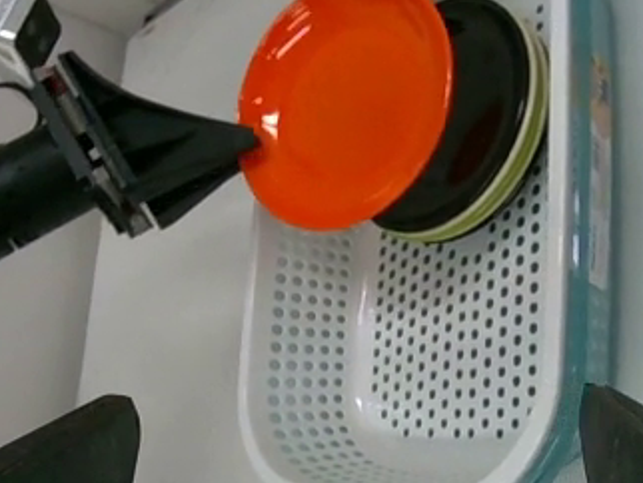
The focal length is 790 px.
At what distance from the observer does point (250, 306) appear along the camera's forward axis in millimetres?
512

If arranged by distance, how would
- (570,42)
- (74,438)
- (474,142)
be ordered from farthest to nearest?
(474,142)
(570,42)
(74,438)

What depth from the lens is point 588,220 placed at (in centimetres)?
34.5

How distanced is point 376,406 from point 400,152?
181 millimetres

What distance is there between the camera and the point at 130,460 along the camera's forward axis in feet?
0.481

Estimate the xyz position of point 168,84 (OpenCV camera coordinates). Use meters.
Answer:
(-0.167, -0.171, 0.902)

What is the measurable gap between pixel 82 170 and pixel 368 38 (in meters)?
0.176

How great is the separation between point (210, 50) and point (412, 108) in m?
0.460

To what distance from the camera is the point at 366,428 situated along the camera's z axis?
1.692 feet

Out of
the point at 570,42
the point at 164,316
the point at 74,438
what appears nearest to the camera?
the point at 74,438

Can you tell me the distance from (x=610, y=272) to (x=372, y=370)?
19.2cm

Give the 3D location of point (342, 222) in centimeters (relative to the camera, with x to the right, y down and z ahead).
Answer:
(1.2, -1.0, 43.7)

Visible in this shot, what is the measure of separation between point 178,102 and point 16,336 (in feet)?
1.067

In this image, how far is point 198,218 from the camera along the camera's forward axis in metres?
0.779

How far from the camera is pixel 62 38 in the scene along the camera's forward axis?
1035 mm

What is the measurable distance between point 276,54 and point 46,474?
0.409m

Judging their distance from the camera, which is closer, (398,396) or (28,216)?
(28,216)

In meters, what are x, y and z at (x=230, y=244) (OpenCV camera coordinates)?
(-0.081, 0.004, 0.722)

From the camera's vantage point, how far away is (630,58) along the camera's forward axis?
17.21 inches

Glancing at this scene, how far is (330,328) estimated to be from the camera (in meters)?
0.538

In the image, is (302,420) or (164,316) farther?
(164,316)

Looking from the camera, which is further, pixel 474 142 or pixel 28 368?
pixel 28 368

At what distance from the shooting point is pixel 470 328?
1.547 feet
